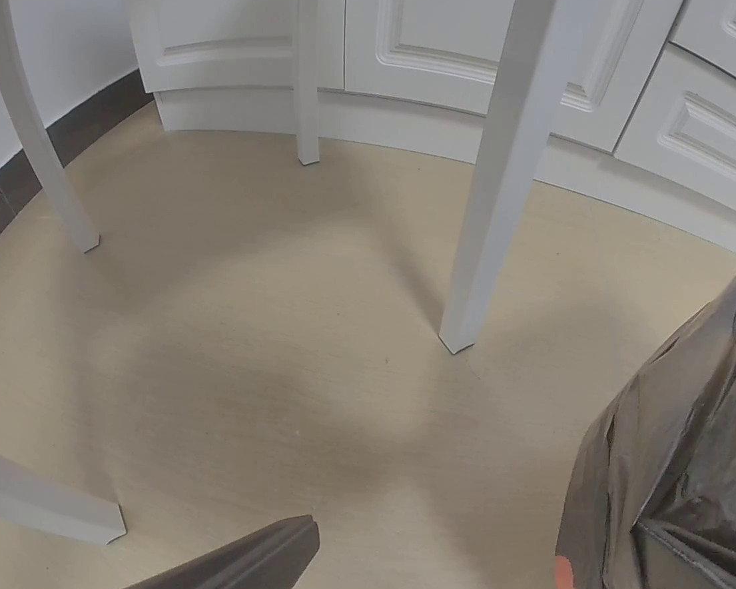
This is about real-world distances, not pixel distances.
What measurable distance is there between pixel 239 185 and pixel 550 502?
1.731 ft

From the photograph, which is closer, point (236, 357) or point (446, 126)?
point (236, 357)

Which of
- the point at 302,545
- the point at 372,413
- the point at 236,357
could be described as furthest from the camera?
the point at 236,357

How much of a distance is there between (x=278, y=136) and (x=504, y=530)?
64.0 centimetres

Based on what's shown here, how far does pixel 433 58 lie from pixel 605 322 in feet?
1.333

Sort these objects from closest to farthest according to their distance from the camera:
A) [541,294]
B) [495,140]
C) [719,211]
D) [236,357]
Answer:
[495,140] → [236,357] → [541,294] → [719,211]

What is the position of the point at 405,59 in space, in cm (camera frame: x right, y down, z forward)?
(3.4, -32.3, 43.7)

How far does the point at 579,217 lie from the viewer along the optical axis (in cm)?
44.1

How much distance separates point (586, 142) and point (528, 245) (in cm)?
19.7

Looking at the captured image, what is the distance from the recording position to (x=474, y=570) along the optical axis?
18.0 centimetres

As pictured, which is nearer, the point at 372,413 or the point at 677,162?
the point at 372,413

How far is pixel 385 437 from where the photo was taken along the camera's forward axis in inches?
9.91

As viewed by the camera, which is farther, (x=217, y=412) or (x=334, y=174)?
(x=334, y=174)

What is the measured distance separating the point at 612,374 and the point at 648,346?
0.075 metres

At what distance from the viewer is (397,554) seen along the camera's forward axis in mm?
194

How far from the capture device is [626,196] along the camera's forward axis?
0.452 m

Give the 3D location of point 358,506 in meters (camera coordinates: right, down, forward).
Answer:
(-0.014, 0.147, 0.220)

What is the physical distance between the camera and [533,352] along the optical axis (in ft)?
0.961

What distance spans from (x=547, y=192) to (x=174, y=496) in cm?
58.5

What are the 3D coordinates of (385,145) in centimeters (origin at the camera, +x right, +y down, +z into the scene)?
(2.0, -24.2, 55.6)

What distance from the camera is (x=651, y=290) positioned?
13.56 inches

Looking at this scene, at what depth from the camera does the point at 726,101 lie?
0.273 metres

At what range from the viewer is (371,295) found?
34.7 centimetres
